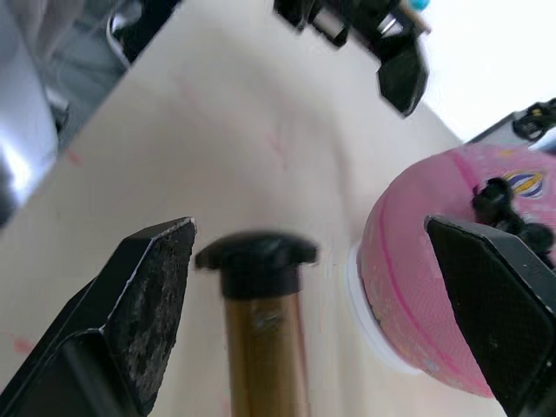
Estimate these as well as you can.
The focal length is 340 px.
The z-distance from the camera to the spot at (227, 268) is 11.0 cm.
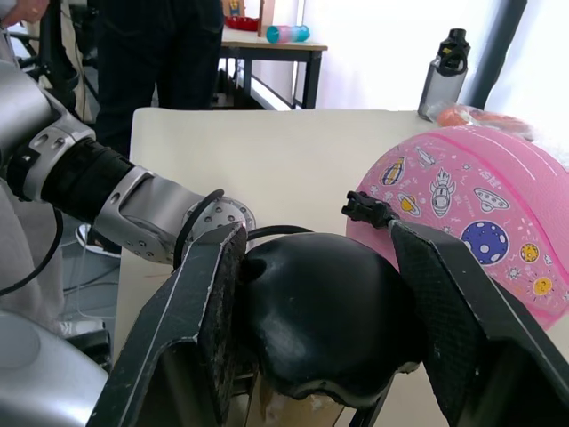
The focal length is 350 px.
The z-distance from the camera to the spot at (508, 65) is 88.7 cm.
